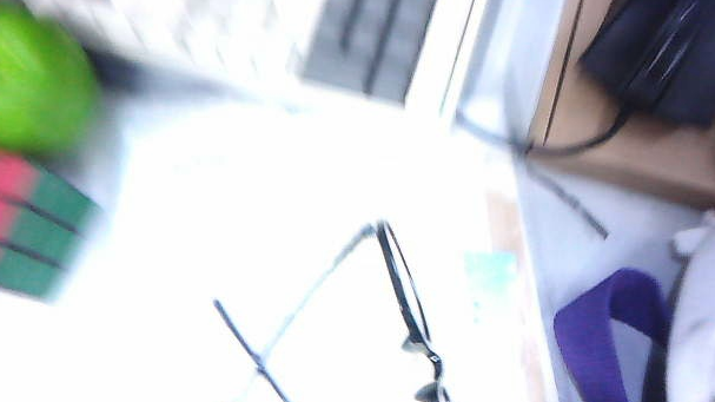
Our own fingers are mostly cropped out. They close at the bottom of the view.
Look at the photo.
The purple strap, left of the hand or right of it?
Right
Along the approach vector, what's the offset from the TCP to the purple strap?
Approx. 12.9cm
